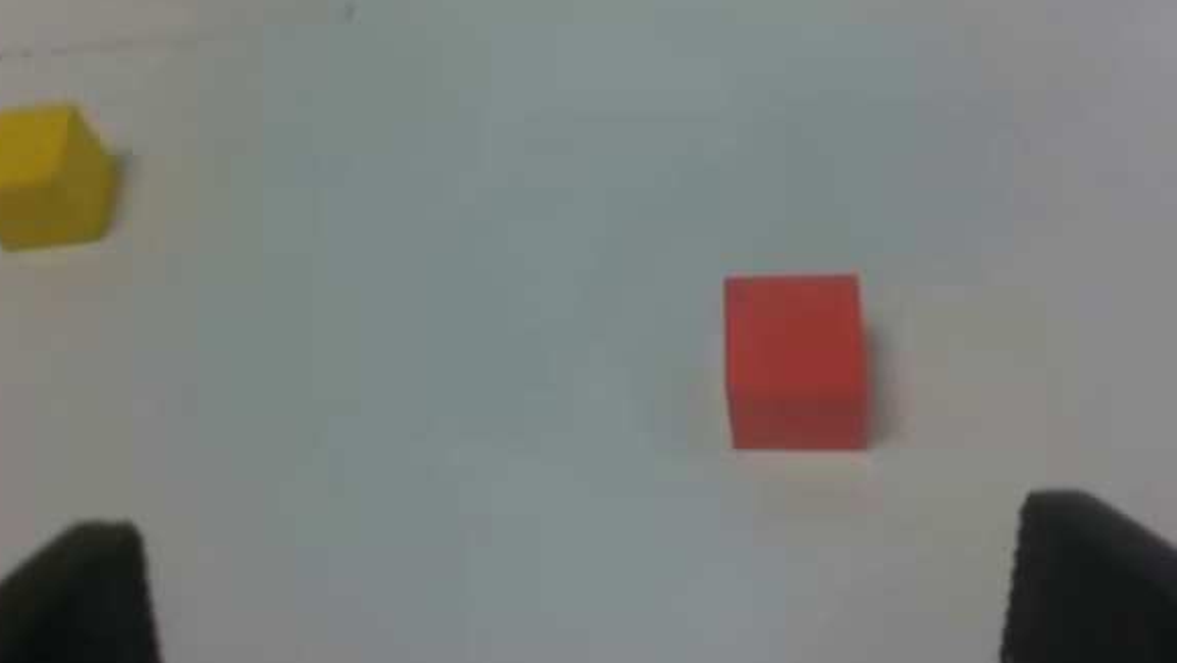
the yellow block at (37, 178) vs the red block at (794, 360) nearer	red block
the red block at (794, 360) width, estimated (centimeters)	4.1
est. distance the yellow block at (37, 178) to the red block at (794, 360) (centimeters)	28.1
